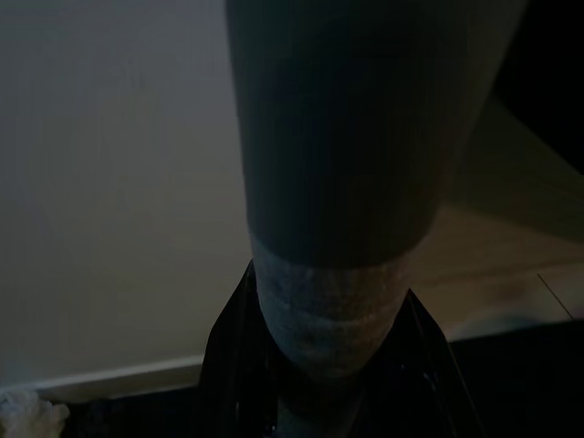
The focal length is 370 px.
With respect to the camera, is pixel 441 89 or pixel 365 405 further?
pixel 365 405

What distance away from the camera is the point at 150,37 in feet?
1.17

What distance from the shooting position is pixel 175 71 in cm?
37.8

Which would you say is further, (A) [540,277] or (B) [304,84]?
(A) [540,277]

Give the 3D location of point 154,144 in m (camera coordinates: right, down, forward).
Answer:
(-0.163, -0.087, 0.431)

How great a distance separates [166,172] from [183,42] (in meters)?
0.16

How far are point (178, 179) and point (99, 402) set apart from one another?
59.1 cm

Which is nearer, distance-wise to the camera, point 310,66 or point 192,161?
point 310,66

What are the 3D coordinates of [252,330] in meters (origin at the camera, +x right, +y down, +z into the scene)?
(-0.008, 0.020, 0.068)

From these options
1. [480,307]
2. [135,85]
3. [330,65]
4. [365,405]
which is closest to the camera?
[330,65]

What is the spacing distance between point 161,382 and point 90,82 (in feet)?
2.14

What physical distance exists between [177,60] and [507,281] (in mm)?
898

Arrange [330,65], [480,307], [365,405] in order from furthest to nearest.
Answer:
[480,307]
[365,405]
[330,65]

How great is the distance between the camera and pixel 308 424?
3.11 inches

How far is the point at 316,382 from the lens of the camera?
70 mm

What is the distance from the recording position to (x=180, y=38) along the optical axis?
358 millimetres

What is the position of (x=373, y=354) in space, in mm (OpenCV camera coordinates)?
(15, 25, 69)

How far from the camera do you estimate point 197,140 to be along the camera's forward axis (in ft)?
1.42

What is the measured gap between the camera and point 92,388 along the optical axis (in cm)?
78.4

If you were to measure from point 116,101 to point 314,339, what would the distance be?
1.348 feet

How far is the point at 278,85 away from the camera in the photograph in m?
0.05

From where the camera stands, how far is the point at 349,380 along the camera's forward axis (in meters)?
0.07
